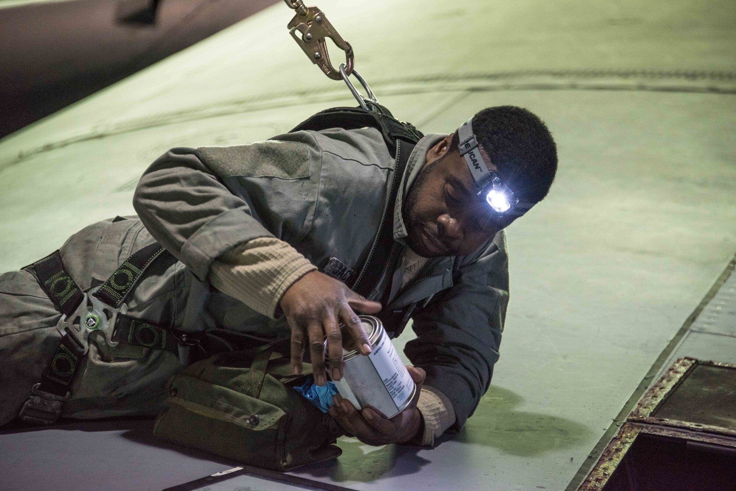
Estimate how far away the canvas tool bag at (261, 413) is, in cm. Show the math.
Edges: (154, 431), (344, 431)
Physical size ≈ 24.9 cm
Size in the image = 344 - 154 = 190 px
Focal length ≈ 1970 px
Depth = focal length · physical size / size in the image = 1970 · 24.9 / 190 = 258.2 cm
